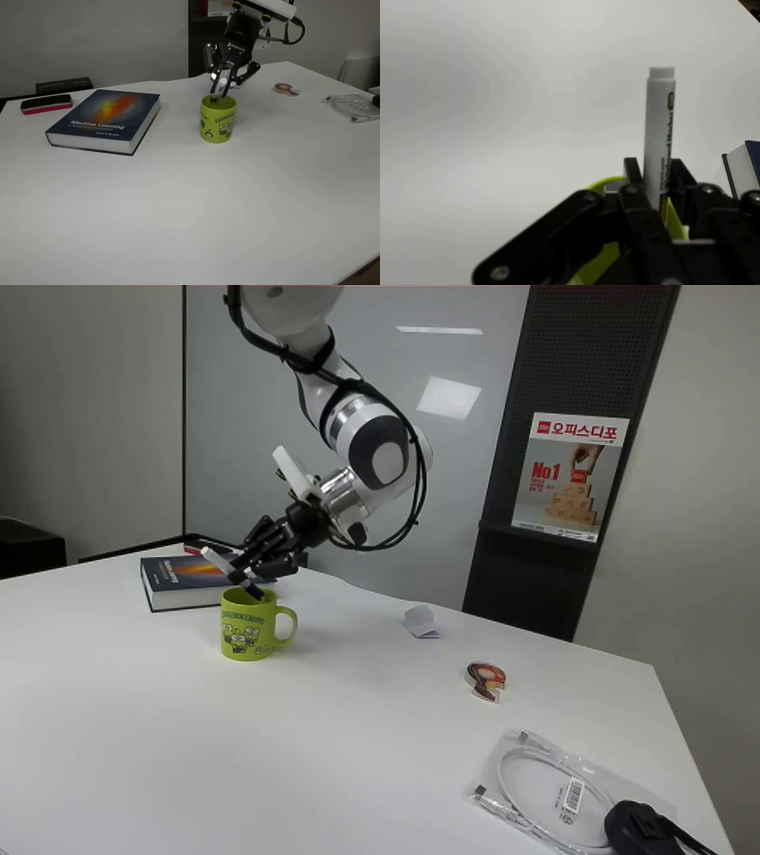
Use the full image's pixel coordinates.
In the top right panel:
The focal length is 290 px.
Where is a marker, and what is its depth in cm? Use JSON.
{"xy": [659, 119], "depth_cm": 14.5}
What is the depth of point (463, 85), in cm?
30.5
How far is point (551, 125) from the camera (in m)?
0.318
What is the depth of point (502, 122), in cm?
30.0
